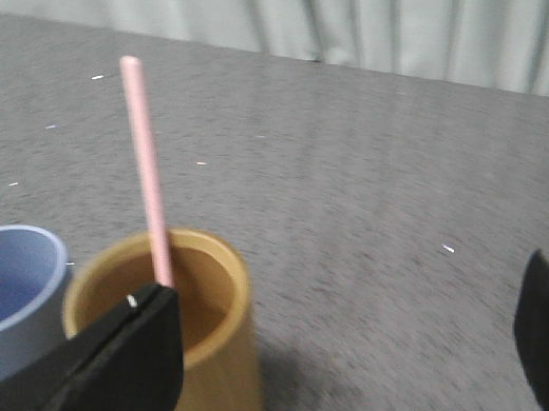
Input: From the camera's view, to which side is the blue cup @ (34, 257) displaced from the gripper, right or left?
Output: left
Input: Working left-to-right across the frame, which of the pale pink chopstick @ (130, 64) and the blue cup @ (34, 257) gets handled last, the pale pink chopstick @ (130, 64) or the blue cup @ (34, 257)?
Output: the pale pink chopstick
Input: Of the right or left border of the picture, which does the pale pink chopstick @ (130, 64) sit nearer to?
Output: left
